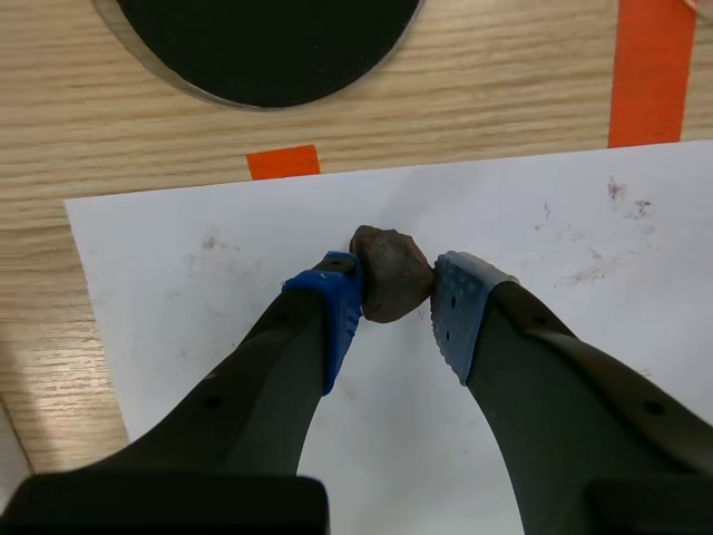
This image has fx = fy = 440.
What distance separates the brown mineral seen at (390,276) from the white paper sheet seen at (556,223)? I need it in meters. Answer: 0.052
What width must the gripper clear to close on the brown mineral? I need it in meters. Answer: 0.021
